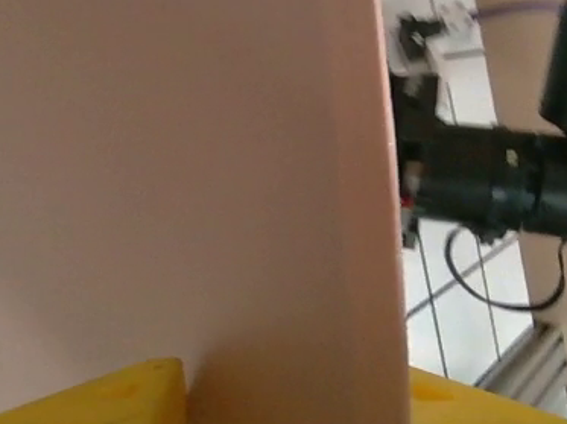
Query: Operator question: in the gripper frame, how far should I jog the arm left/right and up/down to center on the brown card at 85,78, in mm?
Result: It's 32 mm to the left and 41 mm up.
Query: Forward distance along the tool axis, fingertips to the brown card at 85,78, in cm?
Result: 3.0 cm ahead.
